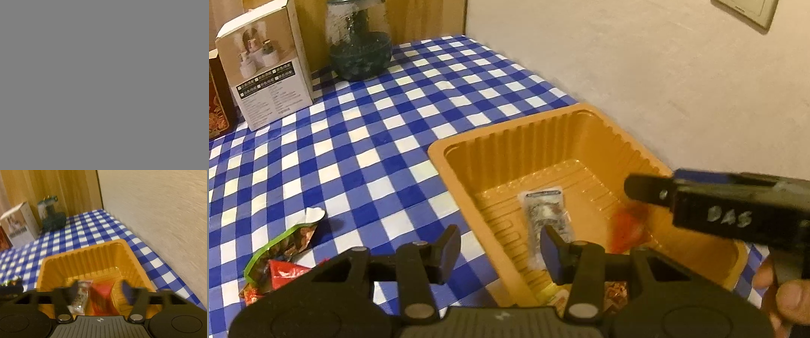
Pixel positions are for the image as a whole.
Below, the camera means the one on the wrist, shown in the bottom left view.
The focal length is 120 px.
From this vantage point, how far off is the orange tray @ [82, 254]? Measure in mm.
294 millimeters
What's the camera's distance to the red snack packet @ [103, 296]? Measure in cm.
12.8 centimeters
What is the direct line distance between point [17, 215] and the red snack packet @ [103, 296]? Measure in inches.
20.7 inches
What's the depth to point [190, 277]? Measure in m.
0.216 meters
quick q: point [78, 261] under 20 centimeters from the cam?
no
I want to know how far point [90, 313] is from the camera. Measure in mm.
211 millimeters
